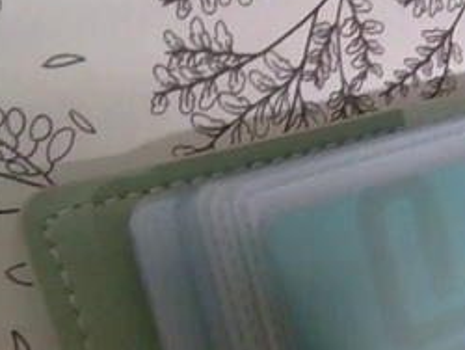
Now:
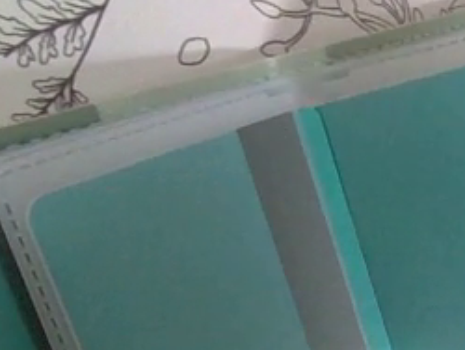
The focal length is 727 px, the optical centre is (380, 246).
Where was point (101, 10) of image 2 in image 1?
out of view
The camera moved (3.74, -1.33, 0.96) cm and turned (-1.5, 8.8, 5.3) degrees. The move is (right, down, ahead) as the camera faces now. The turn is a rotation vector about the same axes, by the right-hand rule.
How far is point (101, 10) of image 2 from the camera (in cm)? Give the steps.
In image 1: out of view, so can't triangulate
Depth ≈ 11.4 cm
